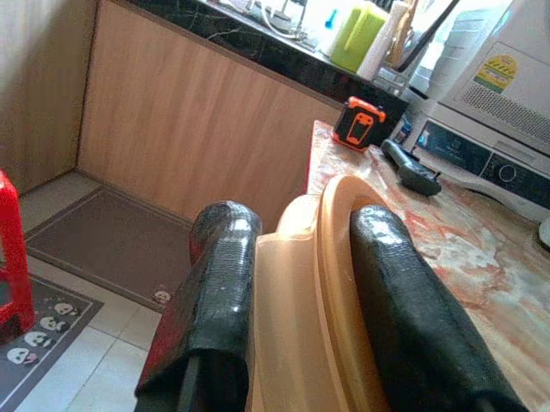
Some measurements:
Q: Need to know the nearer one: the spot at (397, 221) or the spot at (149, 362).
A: the spot at (149, 362)
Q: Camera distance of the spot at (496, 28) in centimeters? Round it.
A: ~80 centimetres
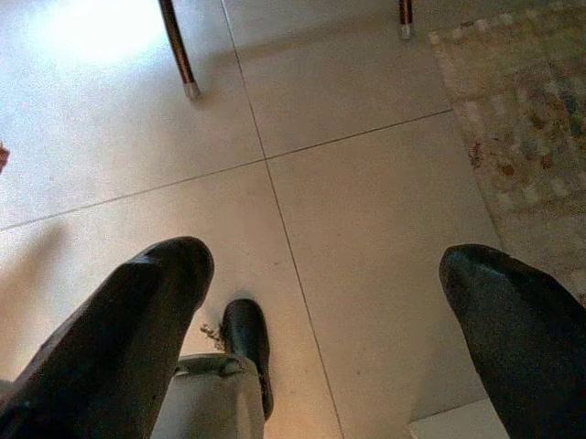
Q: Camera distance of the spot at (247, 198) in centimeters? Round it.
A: ~65 centimetres
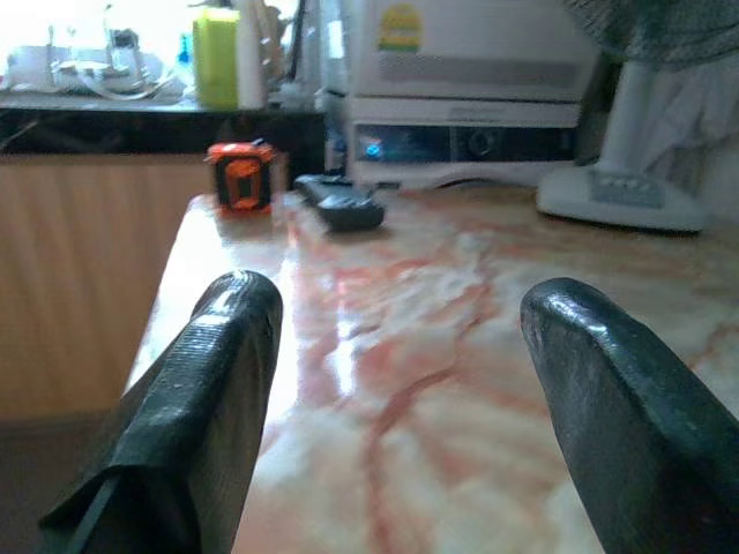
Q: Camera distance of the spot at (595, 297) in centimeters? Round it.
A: ~9 centimetres
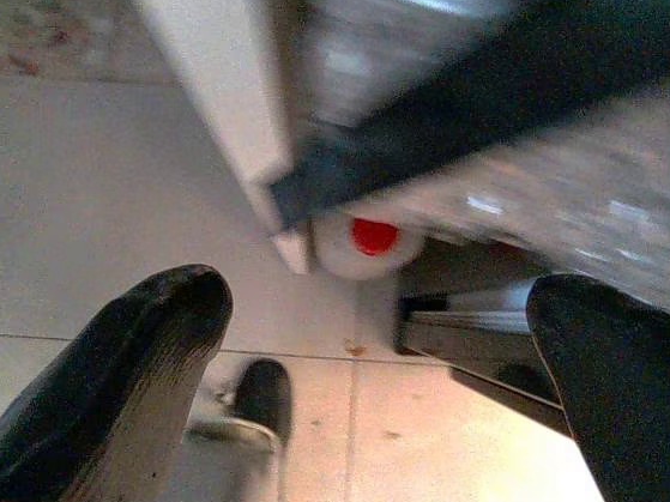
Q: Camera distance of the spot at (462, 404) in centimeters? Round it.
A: ~65 centimetres
